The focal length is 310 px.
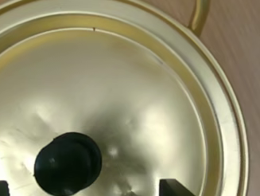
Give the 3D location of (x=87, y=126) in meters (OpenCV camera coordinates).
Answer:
(-0.021, 0.014, 0.150)

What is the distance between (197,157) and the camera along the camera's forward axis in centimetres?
15.0

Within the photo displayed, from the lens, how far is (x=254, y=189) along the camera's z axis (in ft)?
0.702

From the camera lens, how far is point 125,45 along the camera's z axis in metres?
0.154

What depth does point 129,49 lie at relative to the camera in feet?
0.505

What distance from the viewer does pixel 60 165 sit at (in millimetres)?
120

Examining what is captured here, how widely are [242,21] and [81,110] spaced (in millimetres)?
138

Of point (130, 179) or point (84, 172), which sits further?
point (130, 179)

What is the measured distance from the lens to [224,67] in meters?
0.220

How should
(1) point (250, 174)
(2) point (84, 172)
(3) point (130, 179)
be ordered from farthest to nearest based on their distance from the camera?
(1) point (250, 174) > (3) point (130, 179) > (2) point (84, 172)

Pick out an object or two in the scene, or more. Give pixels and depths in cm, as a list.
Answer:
- black knob [67, 163]: 12.1 cm

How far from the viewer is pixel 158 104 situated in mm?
152

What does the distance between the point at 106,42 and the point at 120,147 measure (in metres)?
0.052

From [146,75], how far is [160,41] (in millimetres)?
17

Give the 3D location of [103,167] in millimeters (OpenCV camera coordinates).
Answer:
(-13, 33, 146)

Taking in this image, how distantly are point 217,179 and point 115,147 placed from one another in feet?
0.165

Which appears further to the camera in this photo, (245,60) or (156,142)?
(245,60)

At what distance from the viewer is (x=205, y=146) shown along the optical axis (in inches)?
5.93
